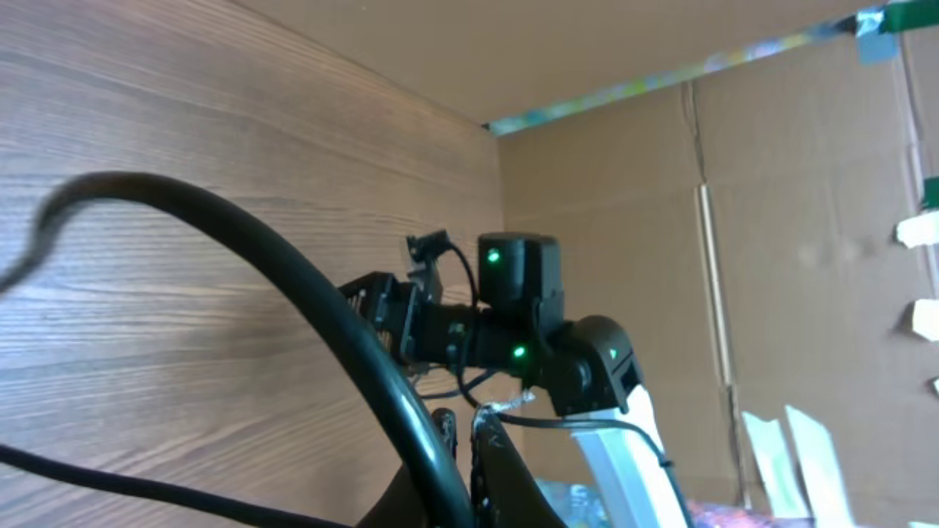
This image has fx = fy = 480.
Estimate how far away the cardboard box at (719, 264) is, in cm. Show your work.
True span ≈ 80.3 cm
Endpoints: (719, 74), (719, 500)
Apparent span = 500 - 74 = 426 px
Distance = focal length * true span / apparent span = 480 * 80.3 / 426 = 90.5 cm
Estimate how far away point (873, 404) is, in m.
0.76
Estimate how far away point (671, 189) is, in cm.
94.6
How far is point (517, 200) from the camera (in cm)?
114.4
